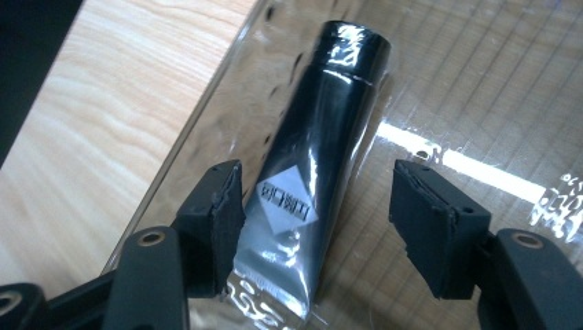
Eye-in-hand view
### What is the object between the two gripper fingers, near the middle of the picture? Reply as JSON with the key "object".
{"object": "black tube"}

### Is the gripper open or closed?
The gripper is open.

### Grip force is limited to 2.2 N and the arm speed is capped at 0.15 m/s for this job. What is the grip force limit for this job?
The grip force limit is 2.2 N.

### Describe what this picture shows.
A shiny black tube with a pale diamond-shaped label lies in a clear plastic container on a light wooden surface, with dark gripper fingers on either side of it.

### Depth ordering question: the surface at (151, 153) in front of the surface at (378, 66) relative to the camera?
No

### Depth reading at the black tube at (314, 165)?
About 14 centimeters

